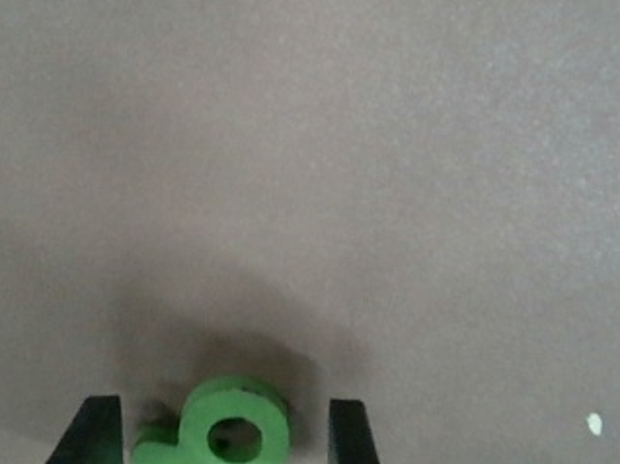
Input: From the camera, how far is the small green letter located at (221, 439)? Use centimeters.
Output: 16.4 cm.
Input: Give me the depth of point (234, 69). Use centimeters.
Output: 15.0 cm.
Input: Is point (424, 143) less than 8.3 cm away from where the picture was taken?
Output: Nope.
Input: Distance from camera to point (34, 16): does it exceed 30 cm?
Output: Nope.
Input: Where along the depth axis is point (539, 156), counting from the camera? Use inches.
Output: 6.2 in.
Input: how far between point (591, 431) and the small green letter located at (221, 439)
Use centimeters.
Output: 8.2 cm.
